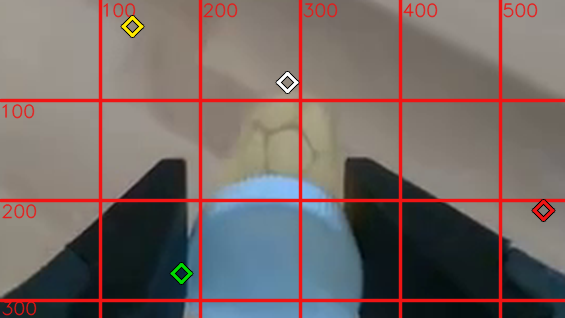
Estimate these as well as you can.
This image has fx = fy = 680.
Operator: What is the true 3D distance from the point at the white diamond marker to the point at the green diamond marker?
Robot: 35.3cm.
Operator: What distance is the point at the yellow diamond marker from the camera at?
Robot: 44.4cm.
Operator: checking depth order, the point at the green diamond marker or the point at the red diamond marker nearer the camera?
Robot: The point at the green diamond marker.
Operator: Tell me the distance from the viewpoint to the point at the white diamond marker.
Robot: 43.4cm.
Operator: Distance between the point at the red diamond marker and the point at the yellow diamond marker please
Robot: 27.8cm.
